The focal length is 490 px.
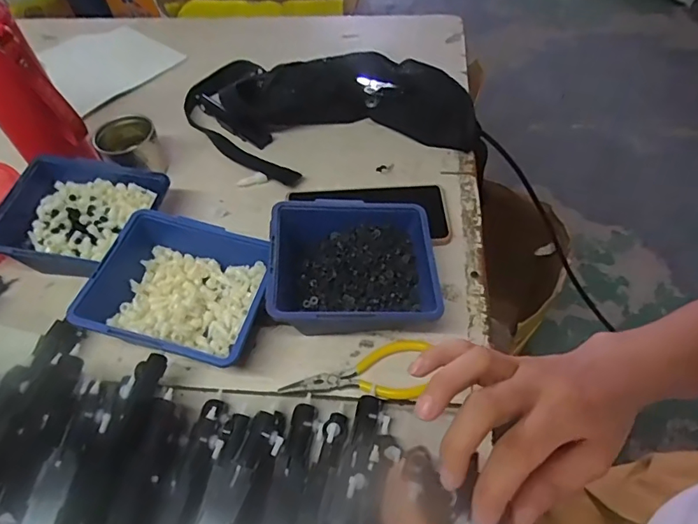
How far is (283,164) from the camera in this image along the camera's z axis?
560 millimetres

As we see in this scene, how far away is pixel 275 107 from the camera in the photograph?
0.57 m

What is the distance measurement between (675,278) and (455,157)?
104.4cm

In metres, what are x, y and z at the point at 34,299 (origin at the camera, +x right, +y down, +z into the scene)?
(-0.298, 0.035, 0.460)

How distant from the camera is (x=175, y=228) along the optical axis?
0.43 meters

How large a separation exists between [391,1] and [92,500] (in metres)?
2.00

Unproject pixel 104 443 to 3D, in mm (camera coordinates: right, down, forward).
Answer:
(-172, 127, 342)

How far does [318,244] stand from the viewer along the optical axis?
17.55 inches

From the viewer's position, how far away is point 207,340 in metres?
0.42

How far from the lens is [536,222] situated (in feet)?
3.13

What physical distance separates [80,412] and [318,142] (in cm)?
36.4

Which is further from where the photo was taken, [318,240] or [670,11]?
[670,11]

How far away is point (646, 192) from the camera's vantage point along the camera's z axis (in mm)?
1344

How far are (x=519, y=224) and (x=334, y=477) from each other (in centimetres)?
74.8

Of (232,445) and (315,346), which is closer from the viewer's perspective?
(232,445)

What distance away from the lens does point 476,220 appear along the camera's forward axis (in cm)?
49.6

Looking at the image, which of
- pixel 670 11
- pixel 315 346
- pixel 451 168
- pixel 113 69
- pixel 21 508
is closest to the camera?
pixel 21 508

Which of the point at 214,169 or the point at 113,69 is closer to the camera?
the point at 214,169

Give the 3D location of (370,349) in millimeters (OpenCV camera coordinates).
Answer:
(18, 76, 420)

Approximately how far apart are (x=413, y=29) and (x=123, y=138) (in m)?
0.42

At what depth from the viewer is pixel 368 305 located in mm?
413

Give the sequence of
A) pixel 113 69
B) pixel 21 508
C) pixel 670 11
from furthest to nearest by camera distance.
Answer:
1. pixel 670 11
2. pixel 113 69
3. pixel 21 508

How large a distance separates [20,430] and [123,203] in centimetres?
22.5
